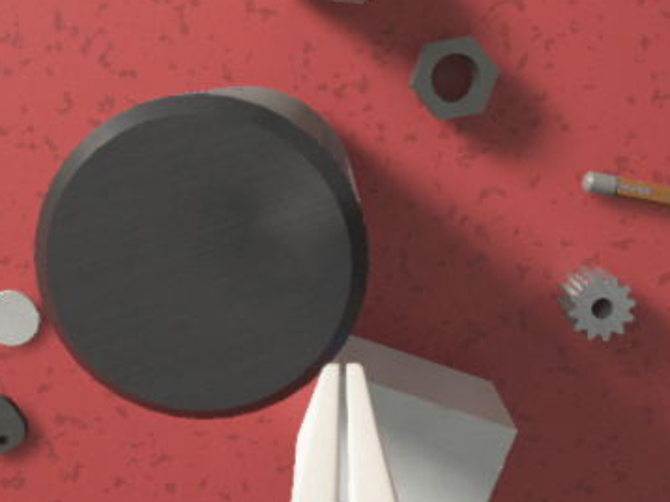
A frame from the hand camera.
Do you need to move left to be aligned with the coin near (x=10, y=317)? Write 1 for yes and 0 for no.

1

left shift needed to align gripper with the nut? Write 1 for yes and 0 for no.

0

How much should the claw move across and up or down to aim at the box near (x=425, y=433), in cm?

right: 2.7, down: 9.8

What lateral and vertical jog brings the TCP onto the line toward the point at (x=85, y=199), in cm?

left: 5.5, up: 0.2

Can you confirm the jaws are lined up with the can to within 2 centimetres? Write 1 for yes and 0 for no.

0

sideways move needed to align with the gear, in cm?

right: 9.4

